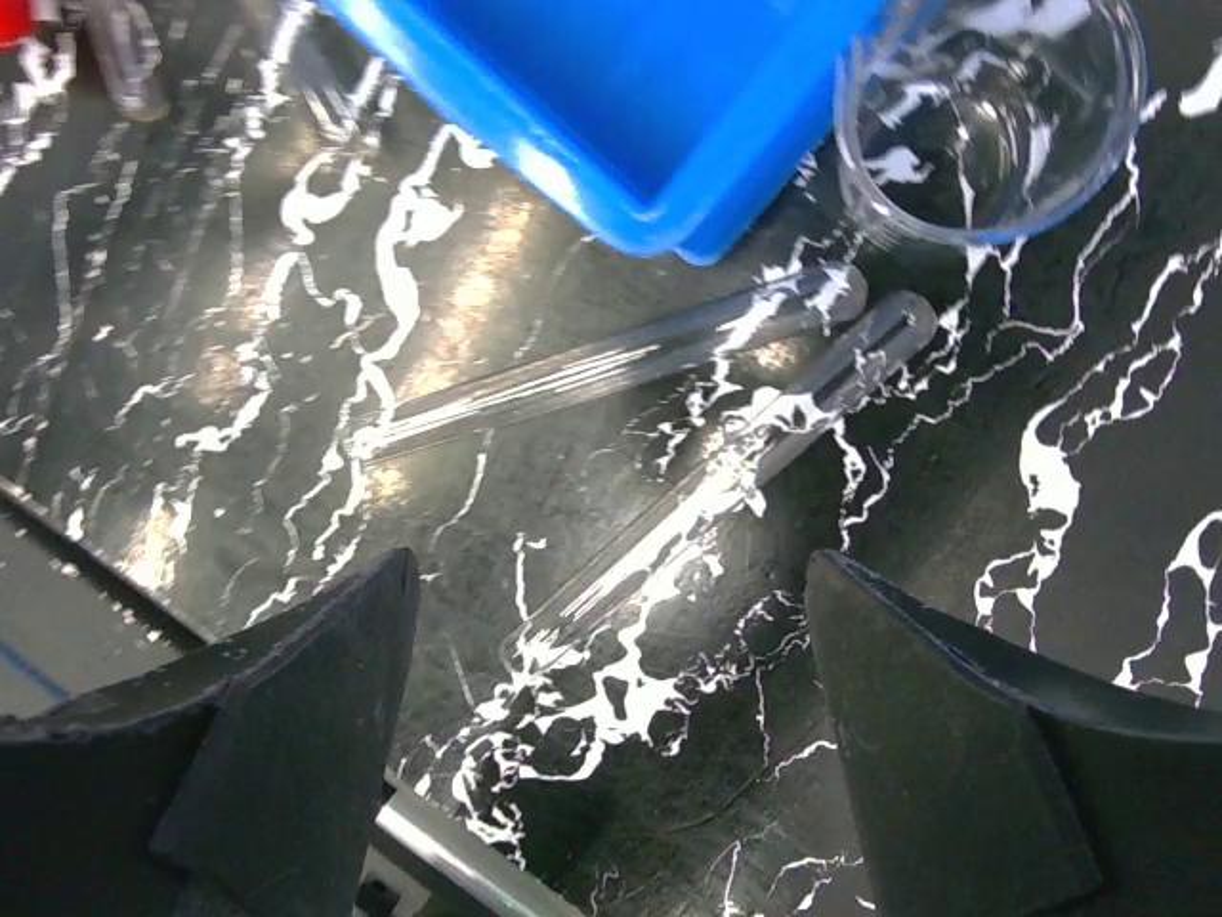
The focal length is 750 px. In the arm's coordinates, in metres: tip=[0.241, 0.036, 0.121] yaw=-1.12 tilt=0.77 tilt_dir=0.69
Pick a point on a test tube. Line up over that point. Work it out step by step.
Test tube: pixel (821, 297)
Where the gripper would land: (684, 483)
Offset right in the picture ~ 0.044 m
Offset up in the picture ~ 0.060 m
Picture right, in the arm's axes = (cos(yaw), sin(yaw)) = (cos(-1.12), sin(-1.12)) = (0.436, -0.900)
Picture up, in the arm's axes = (-sin(yaw), cos(yaw)) = (0.900, 0.436)
Move = offset right * picture right + offset up * picture up = 0.044 * (0.436, -0.900) + 0.060 * (0.900, 0.436) = (0.073, -0.013) m
New position = tip + move = (0.241, 0.036) + (0.073, -0.013) = (0.314, 0.023) m
Distance to move = sqrt(0.073**2 + (-0.013)**2) = 0.074 m
Lined up before the move (within 0.02 m)? 0.074 >= 0.02, so no
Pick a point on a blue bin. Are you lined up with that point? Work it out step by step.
Blue bin: pixel (659, 115)
Where the gripper would land: (684, 483)
Offset right in the picture ~ -0.006 m
Offset up in the picture ~ 0.115 m
Picture right, in the arm's axes = (cos(yaw), sin(yaw)) = (cos(-1.12), sin(-1.12)) = (0.436, -0.900)
Picture up, in the arm's axes = (-sin(yaw), cos(yaw)) = (0.900, 0.436)
Move = offset right * picture right + offset up * picture up = -0.006 * (0.436, -0.900) + 0.115 * (0.900, 0.436) = (0.101, 0.056) m
New position = tip + move = (0.241, 0.036) + (0.101, 0.056) = (0.342, 0.092) m
Distance to move = sqrt(0.101**2 + 0.056**2) = 0.115 m
Lined up (within 0.02 m)? 0.115 >= 0.02, so no
